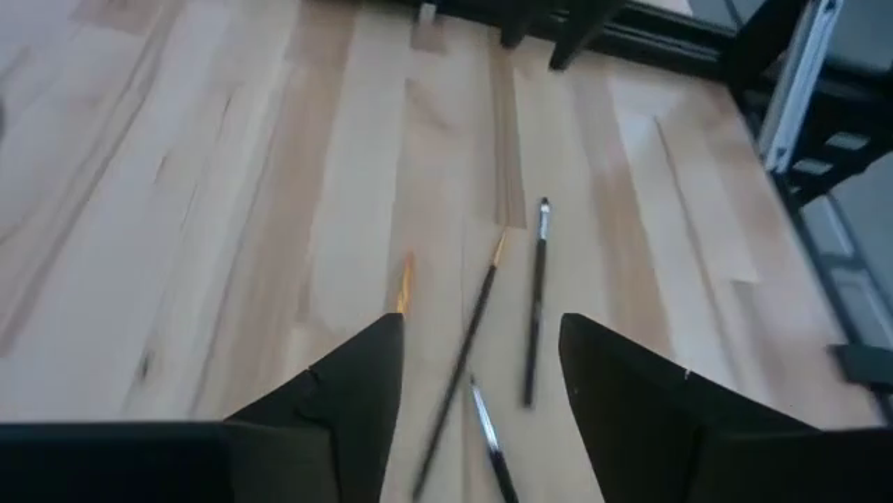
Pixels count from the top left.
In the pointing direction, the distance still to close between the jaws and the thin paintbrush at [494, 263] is 0.157m.
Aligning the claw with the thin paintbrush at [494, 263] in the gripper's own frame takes 0.016m right and 0.041m down.
